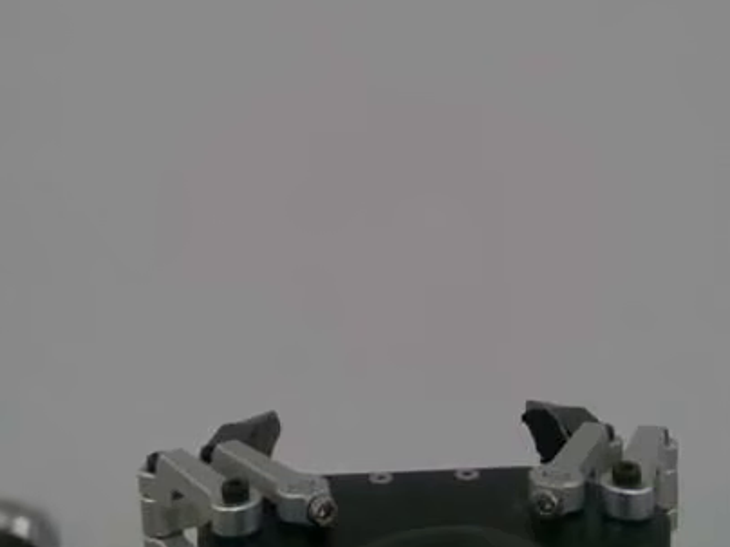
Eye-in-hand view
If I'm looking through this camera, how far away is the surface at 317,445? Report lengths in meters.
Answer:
0.47 m or so.
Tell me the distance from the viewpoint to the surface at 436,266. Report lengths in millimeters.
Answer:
It's roughly 428 mm from the lens.
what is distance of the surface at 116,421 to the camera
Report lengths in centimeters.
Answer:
It's about 50 cm away.
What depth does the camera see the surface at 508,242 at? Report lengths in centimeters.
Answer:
41 cm or so.
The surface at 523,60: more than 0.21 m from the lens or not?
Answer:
Yes
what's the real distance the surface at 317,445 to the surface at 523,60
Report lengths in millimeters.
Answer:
About 320 mm apart.
